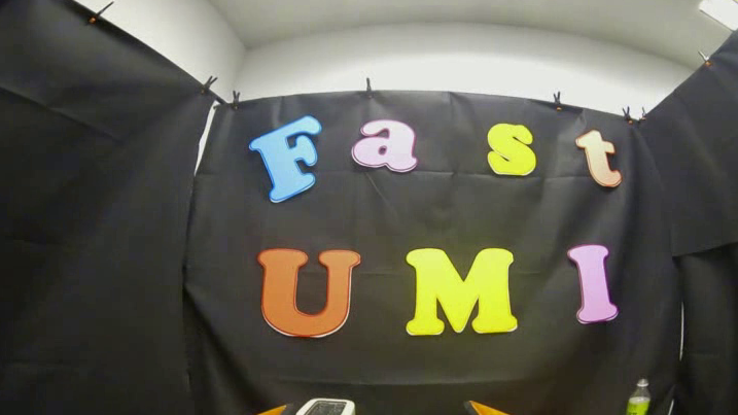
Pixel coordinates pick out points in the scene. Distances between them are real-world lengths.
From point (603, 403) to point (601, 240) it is 25 inches.
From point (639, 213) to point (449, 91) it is 38 inches.
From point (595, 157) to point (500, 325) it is 33 inches.
